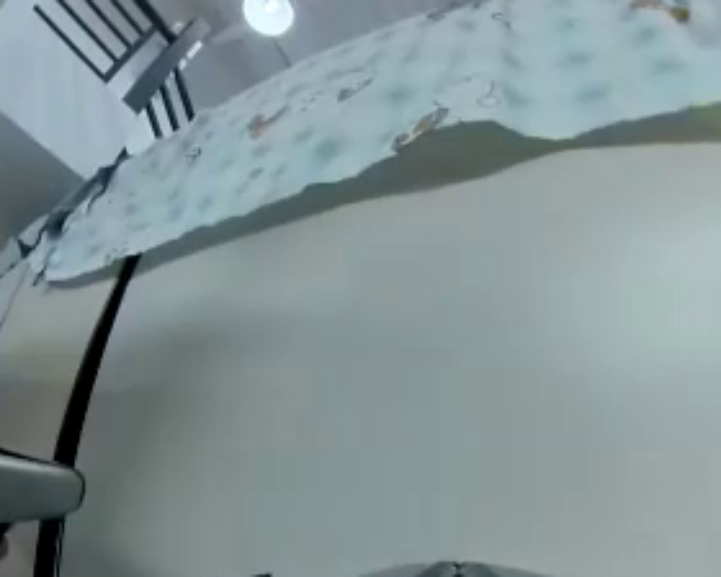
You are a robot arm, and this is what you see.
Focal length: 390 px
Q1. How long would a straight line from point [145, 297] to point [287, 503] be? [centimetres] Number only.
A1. 44.4

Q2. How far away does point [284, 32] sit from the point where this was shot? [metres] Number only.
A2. 3.530

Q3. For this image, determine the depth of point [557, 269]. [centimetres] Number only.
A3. 25.2

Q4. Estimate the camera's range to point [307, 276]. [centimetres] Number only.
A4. 39.0

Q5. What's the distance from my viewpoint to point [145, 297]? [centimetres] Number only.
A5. 59.1

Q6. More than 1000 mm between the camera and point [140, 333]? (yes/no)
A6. no

